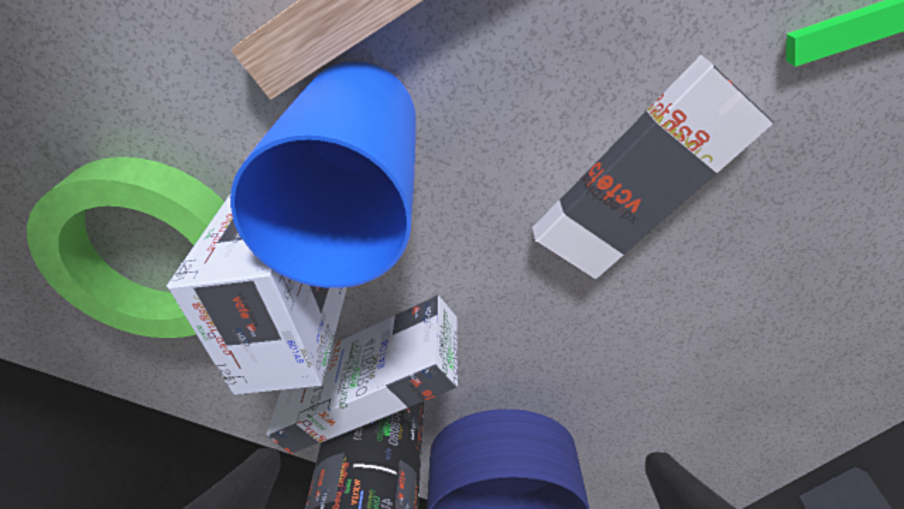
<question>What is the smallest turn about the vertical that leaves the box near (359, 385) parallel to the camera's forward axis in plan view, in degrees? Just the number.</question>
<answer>58</answer>
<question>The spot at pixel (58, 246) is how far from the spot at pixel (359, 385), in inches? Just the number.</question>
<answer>6.8</answer>
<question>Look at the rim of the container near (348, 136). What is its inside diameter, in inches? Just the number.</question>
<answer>2.3</answer>
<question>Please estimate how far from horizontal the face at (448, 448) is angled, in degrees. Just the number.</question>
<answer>89</answer>
